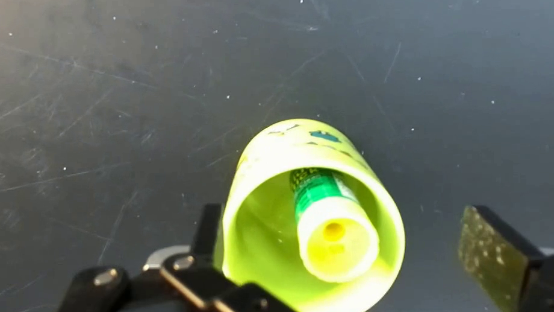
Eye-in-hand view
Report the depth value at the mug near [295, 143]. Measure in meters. roughly 0.217 m
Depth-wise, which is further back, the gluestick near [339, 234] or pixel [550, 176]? pixel [550, 176]
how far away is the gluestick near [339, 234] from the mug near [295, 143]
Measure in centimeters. roughly 5.4 cm
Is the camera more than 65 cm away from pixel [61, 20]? nope
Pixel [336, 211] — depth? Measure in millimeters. roughly 173 mm
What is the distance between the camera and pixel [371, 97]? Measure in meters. roughly 0.280 m
